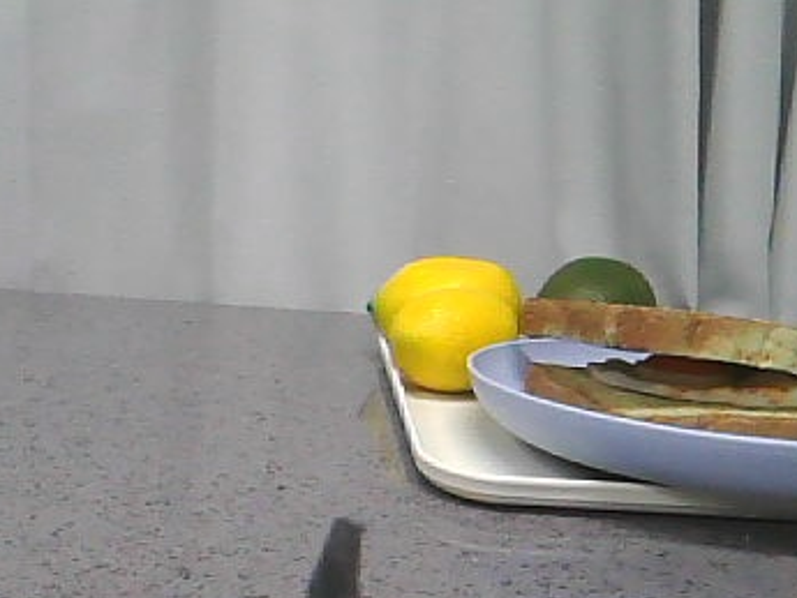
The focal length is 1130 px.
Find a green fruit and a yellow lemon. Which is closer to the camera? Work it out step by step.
Green fruit: pixel (599, 280), depth ≈ 63.6 cm
Yellow lemon: pixel (447, 324), depth ≈ 57.8 cm
Compare the depths: 57.8 < 63.6
Closer to the camera: yellow lemon
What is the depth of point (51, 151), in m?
0.744
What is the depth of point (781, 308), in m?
0.805
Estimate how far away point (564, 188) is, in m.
0.775
